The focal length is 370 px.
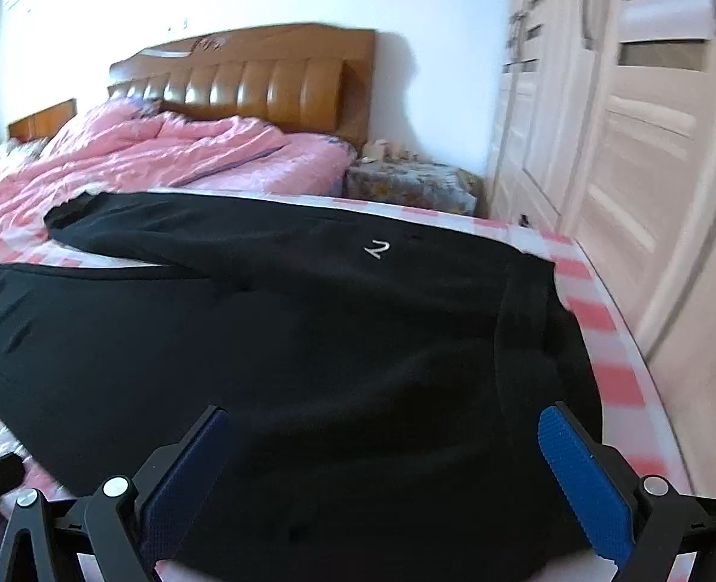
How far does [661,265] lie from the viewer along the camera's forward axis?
11.43 inches

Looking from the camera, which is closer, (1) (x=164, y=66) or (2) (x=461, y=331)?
(2) (x=461, y=331)

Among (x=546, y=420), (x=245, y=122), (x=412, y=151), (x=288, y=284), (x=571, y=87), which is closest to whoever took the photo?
(x=546, y=420)

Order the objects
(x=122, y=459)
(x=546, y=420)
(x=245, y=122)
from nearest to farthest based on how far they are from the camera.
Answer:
(x=546, y=420)
(x=122, y=459)
(x=245, y=122)

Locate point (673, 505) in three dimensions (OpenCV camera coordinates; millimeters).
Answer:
(66, 46, 46)

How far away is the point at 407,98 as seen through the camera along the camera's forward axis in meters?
1.595

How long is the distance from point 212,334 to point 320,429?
136 mm

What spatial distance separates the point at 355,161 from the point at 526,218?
96.3 centimetres

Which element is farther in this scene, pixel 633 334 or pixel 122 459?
pixel 633 334

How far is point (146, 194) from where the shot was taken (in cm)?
59.3

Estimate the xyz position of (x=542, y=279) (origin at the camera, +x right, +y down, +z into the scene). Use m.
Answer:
(0.203, -0.014, 0.372)

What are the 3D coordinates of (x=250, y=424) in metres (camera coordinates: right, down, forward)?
(-0.071, 0.086, 0.222)

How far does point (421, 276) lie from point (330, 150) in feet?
3.925

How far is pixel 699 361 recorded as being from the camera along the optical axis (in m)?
0.209

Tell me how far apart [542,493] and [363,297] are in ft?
0.708

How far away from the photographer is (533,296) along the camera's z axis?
1.106 ft

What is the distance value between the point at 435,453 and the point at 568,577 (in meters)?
0.120

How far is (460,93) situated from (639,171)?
1.421 m

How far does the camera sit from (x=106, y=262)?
40.0 cm

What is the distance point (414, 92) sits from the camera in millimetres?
1570

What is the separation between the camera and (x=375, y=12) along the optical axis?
1386 millimetres

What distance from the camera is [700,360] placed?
20.7cm

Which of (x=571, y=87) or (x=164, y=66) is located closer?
(x=571, y=87)
